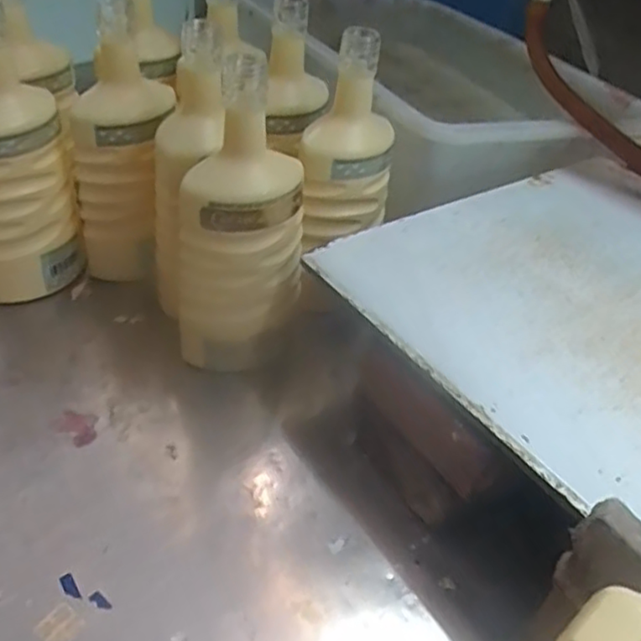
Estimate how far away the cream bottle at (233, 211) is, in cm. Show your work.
Endpoints: (239, 52), (239, 370)
True span ≈ 24.7 cm
Span in the image = 370 - 52 = 318 px
Focal length ≈ 660 px
Distance from the camera = focal length * true span / span in the image = 660 * 24.7 / 318 = 51.3 cm
